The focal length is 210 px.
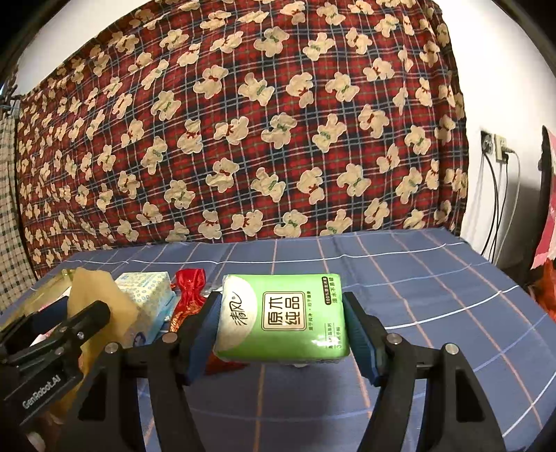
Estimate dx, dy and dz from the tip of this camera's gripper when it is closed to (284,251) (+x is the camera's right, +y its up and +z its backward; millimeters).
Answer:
(7, 14, -287)

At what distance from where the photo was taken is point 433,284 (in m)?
0.257

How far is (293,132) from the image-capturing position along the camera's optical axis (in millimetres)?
391

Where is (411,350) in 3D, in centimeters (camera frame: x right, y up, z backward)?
(5.1, -4.3, -6.3)

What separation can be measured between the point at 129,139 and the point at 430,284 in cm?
65.1

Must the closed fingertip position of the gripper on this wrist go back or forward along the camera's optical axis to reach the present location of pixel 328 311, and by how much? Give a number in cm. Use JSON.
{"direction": "back", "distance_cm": 2.8}

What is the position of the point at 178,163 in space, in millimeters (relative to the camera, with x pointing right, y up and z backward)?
(-216, 160, -396)

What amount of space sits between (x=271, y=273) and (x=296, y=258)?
0.210 ft

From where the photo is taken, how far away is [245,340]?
9.3cm

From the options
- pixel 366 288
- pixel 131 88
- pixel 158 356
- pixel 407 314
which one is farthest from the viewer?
pixel 131 88

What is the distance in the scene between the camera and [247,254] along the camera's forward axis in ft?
1.347

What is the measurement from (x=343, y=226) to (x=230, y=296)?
406mm

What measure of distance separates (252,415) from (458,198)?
0.597m

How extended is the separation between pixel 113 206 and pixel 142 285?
1.187 feet

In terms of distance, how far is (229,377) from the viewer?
0.165m

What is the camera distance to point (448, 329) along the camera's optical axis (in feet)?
0.574

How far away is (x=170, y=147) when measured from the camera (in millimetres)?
378

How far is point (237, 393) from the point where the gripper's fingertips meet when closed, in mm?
107

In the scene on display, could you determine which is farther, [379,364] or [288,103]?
[288,103]

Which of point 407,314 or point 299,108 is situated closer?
point 407,314

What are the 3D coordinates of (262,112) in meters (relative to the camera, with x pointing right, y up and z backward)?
(-0.035, 0.249, -0.367)

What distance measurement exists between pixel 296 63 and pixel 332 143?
0.628ft

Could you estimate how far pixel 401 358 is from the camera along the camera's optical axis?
60 millimetres

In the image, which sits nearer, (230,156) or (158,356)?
(158,356)

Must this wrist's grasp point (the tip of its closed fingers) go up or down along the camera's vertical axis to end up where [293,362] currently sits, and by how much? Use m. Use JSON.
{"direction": "down", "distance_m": 0.023}

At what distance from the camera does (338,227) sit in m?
0.474

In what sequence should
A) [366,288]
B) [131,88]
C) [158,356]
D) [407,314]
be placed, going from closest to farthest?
1. [158,356]
2. [407,314]
3. [366,288]
4. [131,88]
